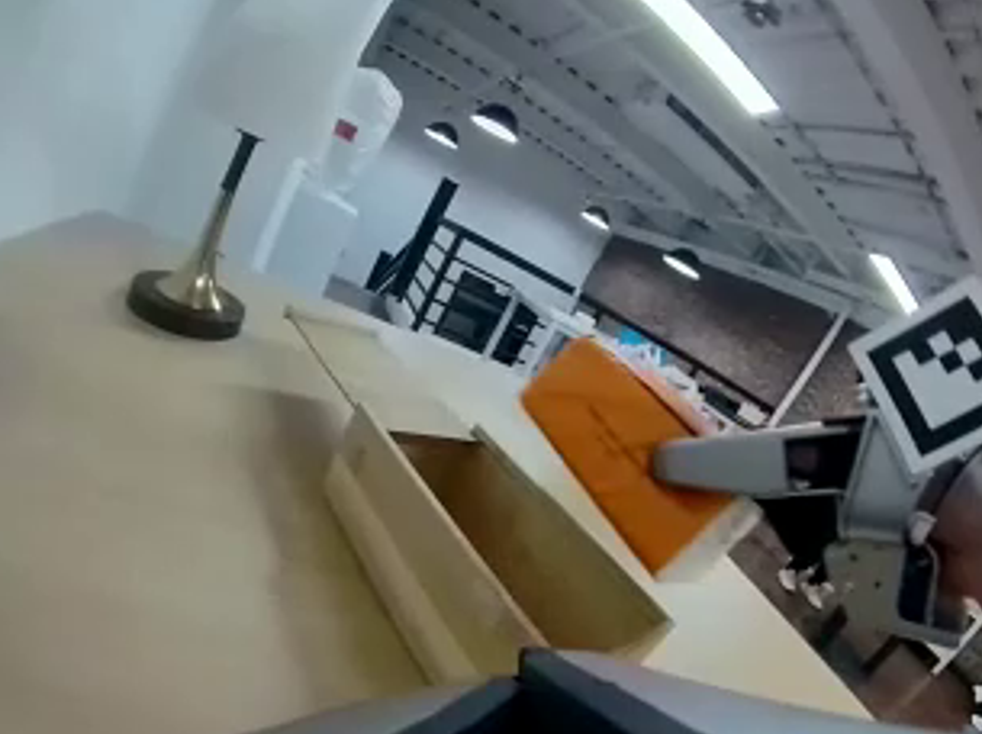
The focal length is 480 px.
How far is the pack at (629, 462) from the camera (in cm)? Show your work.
True size ≈ 8.2 cm
Edges: (590, 492), (699, 412)
Size in pixels = √((699 − 590)² + (492 − 412)²) = 135 px
Distance = focal length × true size ÷ size in pixels = 480 × 8.2 ÷ 135 = 29.2 cm
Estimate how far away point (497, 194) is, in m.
4.67
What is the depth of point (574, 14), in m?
2.88
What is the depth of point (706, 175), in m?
4.06
